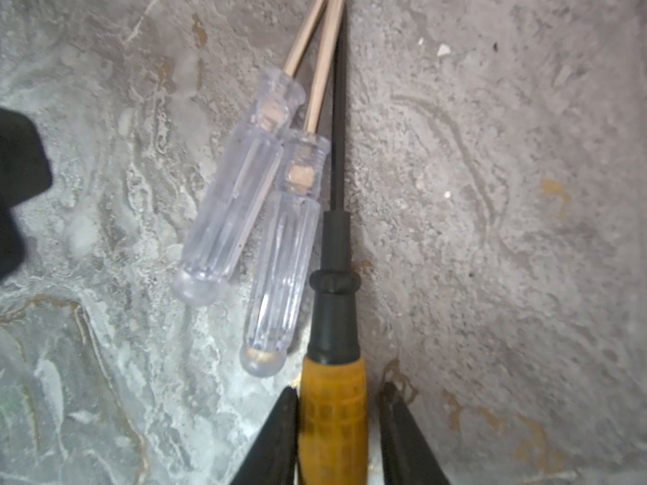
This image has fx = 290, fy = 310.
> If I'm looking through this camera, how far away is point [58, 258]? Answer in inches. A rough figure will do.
Approximately 5 in.
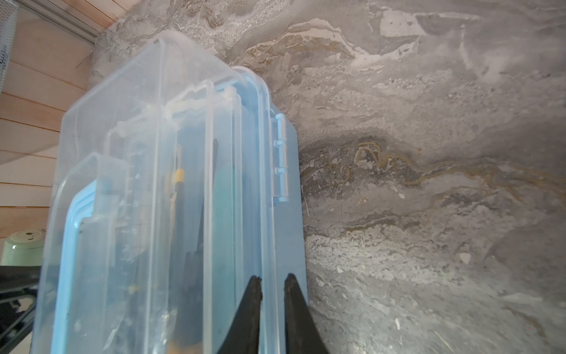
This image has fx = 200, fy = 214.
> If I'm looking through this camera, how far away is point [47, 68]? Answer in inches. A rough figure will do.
Approximately 20 in.
